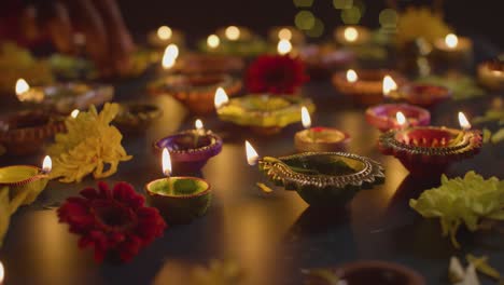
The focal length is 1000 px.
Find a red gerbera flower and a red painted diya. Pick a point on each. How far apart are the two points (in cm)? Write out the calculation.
Red gerbera flower: pixel (112, 220), depth ≈ 60.4 cm
Red painted diya: pixel (430, 148), depth ≈ 68.2 cm
Gap in the image plane ≈ 20.9 cm
Depth gap = 68.2 − 60.4 = 7.8 cm
Straight-line distance = √(gap in the image plane² + depth gap²) = √(20.9² + 7.8²) = 22.3 cm
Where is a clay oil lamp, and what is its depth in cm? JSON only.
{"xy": [320, 175], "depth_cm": 64.7}
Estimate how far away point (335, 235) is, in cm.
61.7
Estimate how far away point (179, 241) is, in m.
0.612
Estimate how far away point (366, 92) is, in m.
0.905
